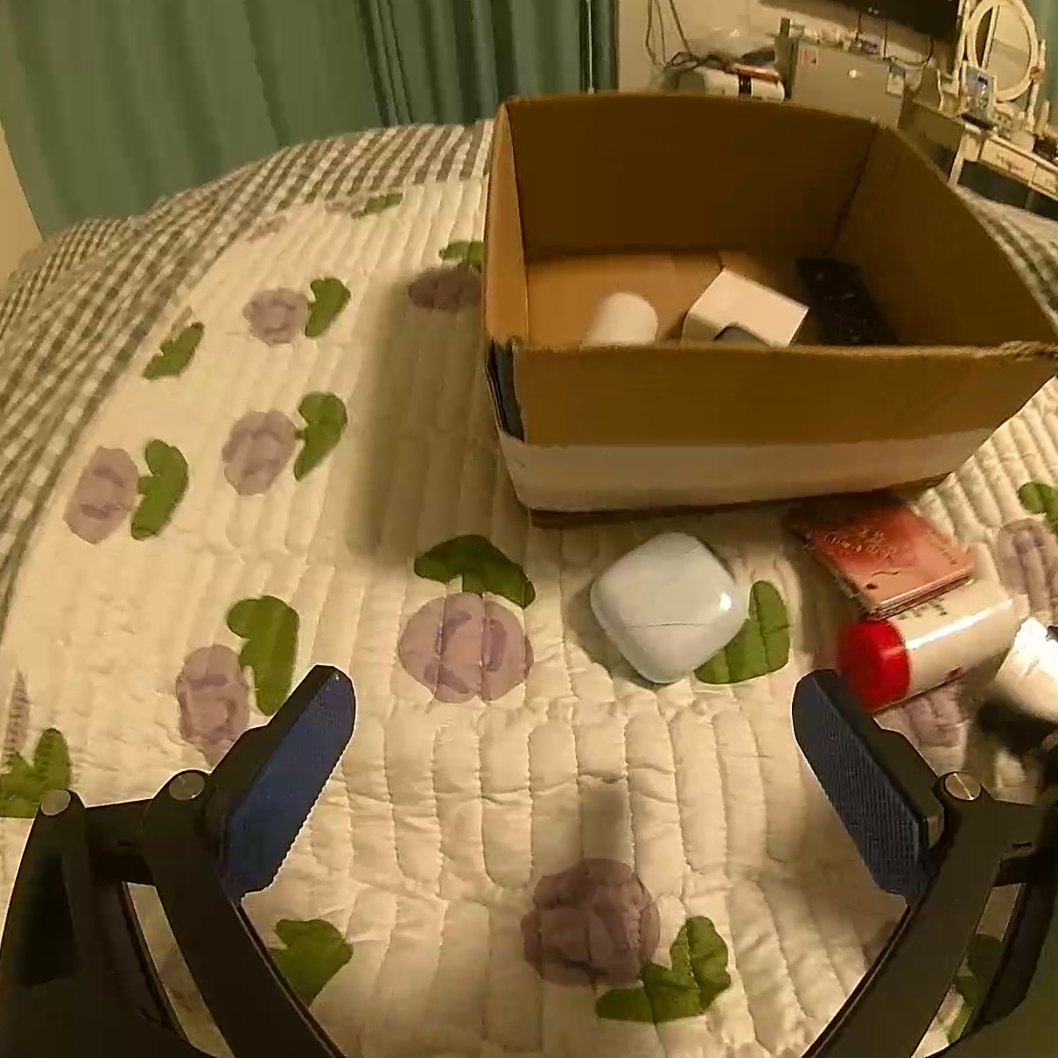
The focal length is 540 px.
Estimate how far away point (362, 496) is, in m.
0.217
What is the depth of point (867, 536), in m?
0.202
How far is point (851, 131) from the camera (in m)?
0.218
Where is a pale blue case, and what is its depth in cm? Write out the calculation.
Position in the image: (668, 606)
Edges: (615, 648), (721, 563)
Size in the image = √((721 - 615)² + (648 - 563)²) = 136 px
Actual size ≈ 5.0 cm
Depth = focal length × actual size / size in the image = 540 × 5.0 / 136 = 19.9 cm
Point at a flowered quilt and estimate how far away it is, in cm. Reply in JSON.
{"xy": [436, 796], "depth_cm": 15.4}
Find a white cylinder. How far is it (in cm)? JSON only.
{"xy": [621, 319], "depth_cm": 23.4}
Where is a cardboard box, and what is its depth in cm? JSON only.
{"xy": [751, 411], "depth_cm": 15.3}
